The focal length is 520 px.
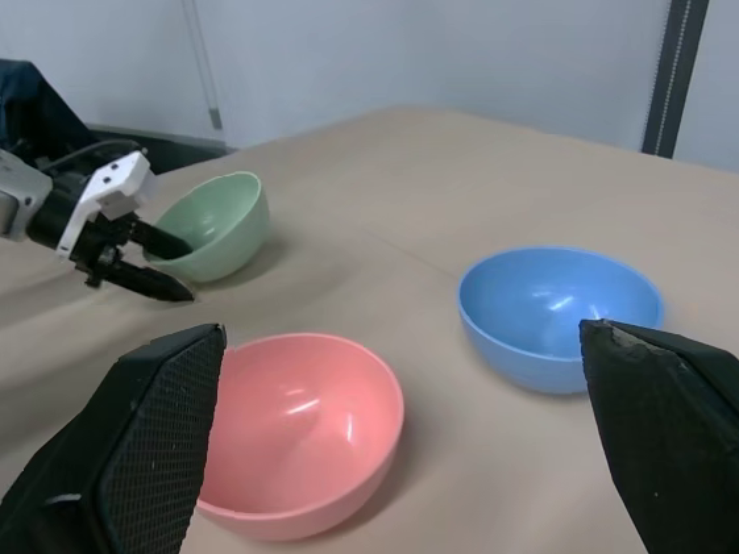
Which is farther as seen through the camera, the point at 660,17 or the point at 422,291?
the point at 660,17

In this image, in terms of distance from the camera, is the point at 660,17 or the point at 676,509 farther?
the point at 660,17

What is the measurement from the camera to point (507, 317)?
375 millimetres

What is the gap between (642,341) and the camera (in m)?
0.081

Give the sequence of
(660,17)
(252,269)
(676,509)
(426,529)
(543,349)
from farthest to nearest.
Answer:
(660,17) → (252,269) → (543,349) → (426,529) → (676,509)

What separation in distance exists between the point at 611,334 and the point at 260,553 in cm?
23.3

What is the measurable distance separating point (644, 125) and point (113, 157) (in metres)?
0.833

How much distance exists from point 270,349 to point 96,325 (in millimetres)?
207

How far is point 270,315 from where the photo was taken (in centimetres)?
43.0

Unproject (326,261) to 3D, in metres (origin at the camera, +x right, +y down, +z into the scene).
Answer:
(-0.041, -0.015, 0.495)

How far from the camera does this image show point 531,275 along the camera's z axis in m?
0.385

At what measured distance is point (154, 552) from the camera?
67 millimetres

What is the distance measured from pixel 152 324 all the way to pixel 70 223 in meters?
0.104

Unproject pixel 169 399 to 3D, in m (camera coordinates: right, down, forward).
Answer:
(-0.029, 0.018, 0.073)

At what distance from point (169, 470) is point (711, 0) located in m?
0.966

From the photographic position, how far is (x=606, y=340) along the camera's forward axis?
91 mm

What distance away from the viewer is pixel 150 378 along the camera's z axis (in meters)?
0.070

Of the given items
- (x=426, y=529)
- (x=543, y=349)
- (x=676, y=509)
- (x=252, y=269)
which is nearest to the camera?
(x=676, y=509)

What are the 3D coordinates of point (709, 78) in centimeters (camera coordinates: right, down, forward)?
(52.2, -30.7, 80.7)

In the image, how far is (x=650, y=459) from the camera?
0.077 meters

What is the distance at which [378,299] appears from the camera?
1.438 ft

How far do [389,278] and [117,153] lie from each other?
24.4cm

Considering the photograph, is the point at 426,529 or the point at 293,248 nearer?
the point at 426,529
